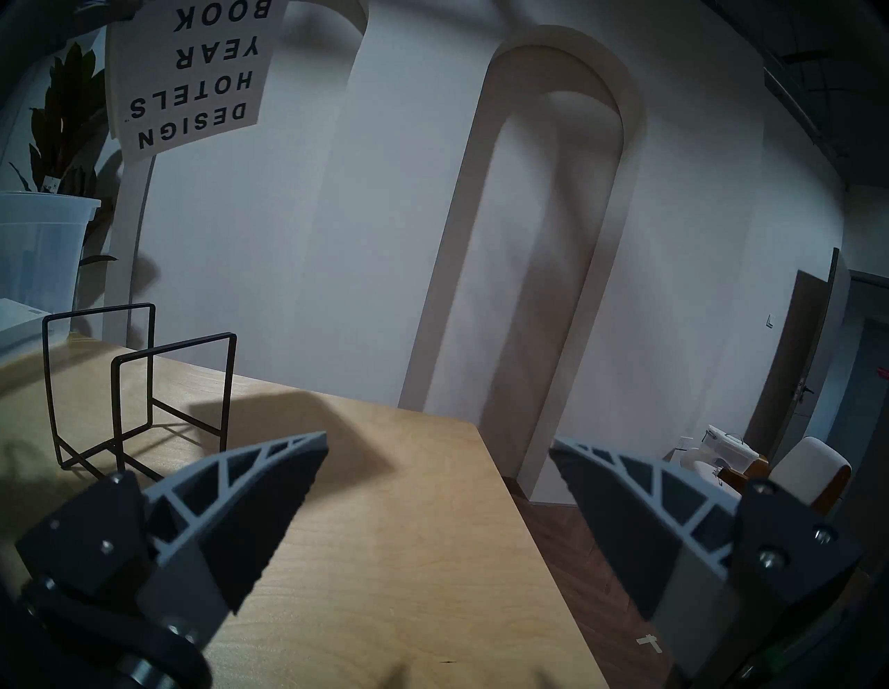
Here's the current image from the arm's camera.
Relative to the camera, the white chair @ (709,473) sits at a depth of 150 centimeters.
